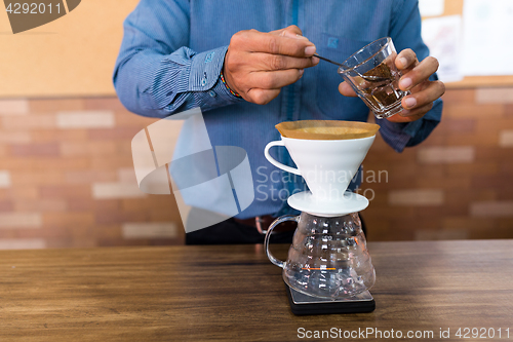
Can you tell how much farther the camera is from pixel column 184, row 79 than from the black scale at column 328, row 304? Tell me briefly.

Pixel column 184, row 79 is farther by 20.1 centimeters.

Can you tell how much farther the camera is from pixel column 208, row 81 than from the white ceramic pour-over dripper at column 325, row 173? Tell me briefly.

Pixel column 208, row 81 is farther by 19.0 centimeters.

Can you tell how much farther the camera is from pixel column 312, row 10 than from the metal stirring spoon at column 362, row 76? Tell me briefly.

Pixel column 312, row 10 is farther by 20.6 centimeters.

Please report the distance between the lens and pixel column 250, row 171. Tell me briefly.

Around 96.9 centimeters.

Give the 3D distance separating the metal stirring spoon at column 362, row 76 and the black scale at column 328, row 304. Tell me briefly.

Approximately 32.1 centimeters.

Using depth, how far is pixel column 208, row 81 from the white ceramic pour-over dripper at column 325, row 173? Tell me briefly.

Looks like 29.3 centimeters.

